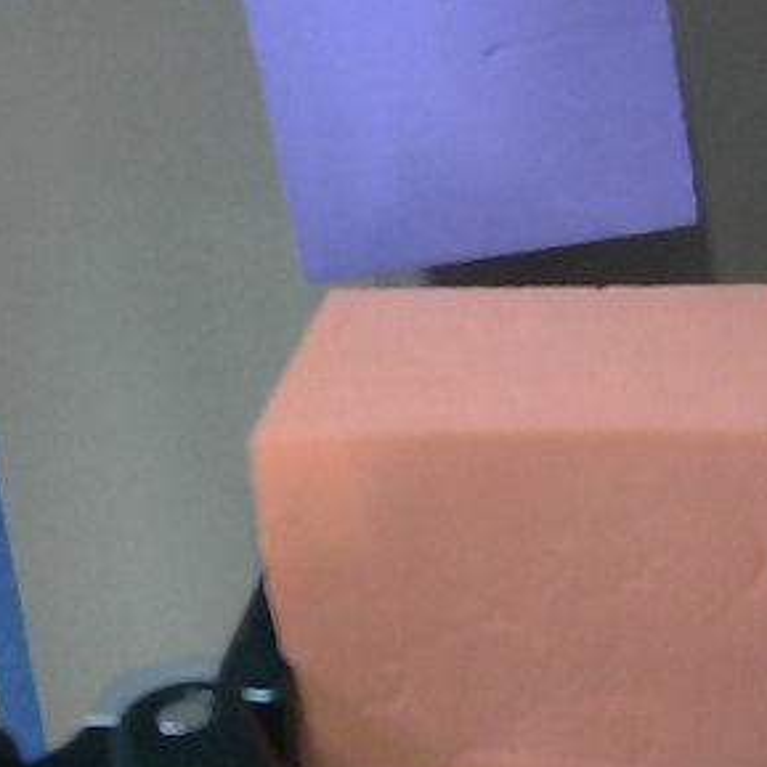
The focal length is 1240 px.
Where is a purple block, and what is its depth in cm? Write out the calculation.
Location: (460, 6)
Edges: (264, 82), (668, 18)
Size in pixels = √((668 - 264)² + (82 - 18)²) = 409 px
Actual size ≈ 5.9 cm
Depth = focal length · actual size / size in pixels = 1240 · 5.9 / 409 = 17.9 cm
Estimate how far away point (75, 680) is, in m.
0.268
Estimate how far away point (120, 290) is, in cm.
25.3
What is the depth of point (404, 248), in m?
0.184
